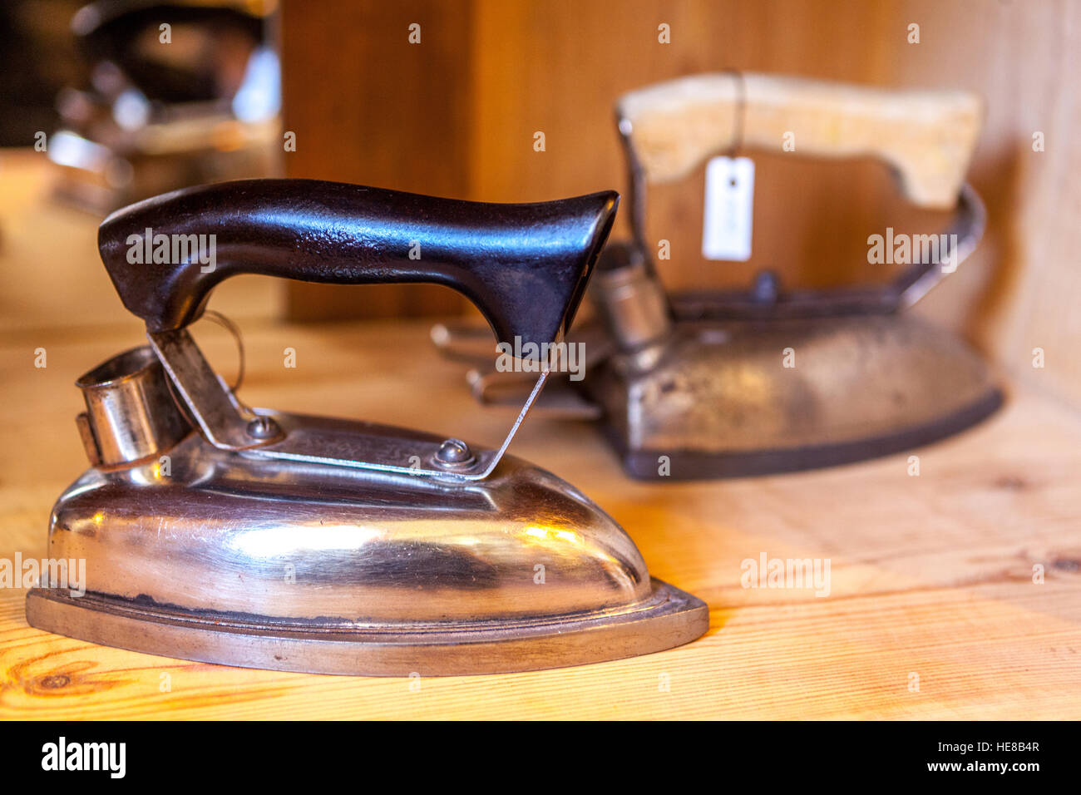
Q1. Please report the distance between the lens and the paper price tag.
A1. That's 55.2 cm.

Q2. Where along the depth axis is the tag string, counting from the camera?
A2. It's 53.4 cm away.

Q3. What distance separates the antique metal iron at 339,488 from the camera?
A3. I'd estimate 39.9 cm.

Q4. what depth is the iron base plate at 372,639 at
A4. 38.9 cm, roughly.

